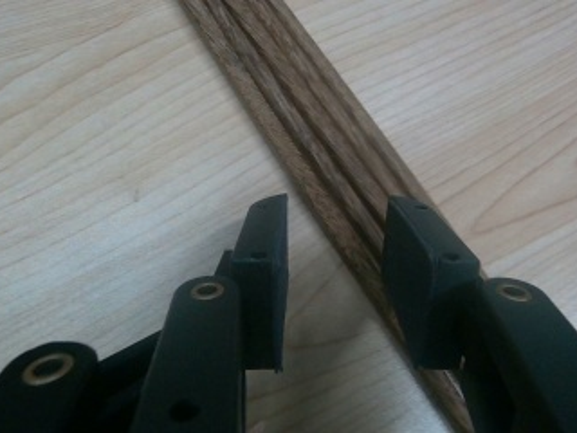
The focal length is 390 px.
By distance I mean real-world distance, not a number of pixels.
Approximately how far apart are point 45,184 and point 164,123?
0.134 feet

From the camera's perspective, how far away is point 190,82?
138 mm

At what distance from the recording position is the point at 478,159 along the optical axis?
0.130 meters

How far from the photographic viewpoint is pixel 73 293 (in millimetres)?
109

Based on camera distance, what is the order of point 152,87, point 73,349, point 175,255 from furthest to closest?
point 152,87
point 175,255
point 73,349

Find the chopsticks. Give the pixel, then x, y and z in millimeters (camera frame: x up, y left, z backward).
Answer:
(316, 136), at (26, -9, -126)

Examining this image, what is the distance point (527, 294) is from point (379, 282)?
4.7 cm

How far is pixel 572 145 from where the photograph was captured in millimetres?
132

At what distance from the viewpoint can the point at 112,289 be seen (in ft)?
0.359

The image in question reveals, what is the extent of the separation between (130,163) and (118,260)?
1.26 inches

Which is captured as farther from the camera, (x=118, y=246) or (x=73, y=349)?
(x=118, y=246)

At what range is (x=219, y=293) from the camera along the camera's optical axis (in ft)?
0.232

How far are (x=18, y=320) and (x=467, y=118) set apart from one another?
153 mm

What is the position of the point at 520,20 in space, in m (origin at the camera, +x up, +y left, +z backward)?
(0.081, -0.095, -0.157)

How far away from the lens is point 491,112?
0.452ft

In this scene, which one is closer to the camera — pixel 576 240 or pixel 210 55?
pixel 576 240

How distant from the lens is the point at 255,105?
0.130m

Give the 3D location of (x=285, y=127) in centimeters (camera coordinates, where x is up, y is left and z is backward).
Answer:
(2.9, 0.1, -12.7)
